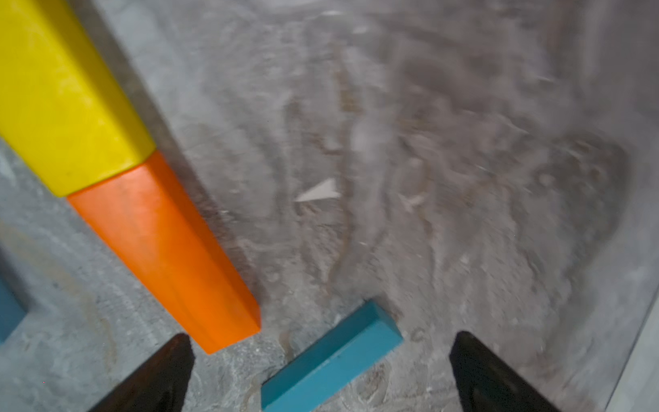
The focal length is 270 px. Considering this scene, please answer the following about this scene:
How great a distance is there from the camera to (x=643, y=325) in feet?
0.918

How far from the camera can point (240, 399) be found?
17.5 centimetres

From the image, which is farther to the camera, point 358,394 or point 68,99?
point 358,394

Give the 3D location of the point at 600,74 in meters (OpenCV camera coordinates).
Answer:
(0.129, -0.059, 0.129)

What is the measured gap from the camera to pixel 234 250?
0.124 meters

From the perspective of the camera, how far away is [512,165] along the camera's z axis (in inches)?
5.59

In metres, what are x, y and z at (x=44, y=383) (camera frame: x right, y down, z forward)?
(-0.139, 0.081, 0.132)

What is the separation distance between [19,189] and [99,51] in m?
0.055

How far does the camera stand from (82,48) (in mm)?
70

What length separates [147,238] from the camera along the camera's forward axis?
9.6 cm

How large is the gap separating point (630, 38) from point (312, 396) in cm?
23.6

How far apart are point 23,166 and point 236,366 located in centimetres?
13.2

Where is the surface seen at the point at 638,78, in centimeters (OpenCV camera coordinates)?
(15.4, -6.0, 13.6)

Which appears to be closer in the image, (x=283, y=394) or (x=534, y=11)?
(x=534, y=11)

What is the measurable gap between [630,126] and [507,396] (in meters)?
0.167

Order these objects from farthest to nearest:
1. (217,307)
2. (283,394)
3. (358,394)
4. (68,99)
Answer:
(358,394) → (283,394) → (217,307) → (68,99)

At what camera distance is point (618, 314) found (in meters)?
0.255

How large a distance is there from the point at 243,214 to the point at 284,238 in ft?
0.072

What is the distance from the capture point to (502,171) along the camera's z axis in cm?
14.2

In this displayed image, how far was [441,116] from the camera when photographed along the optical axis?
0.389 ft

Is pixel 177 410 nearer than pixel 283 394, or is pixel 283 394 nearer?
pixel 177 410

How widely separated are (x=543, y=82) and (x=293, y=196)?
124 millimetres

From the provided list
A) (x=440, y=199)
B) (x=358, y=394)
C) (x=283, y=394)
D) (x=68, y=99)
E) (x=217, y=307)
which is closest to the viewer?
(x=68, y=99)
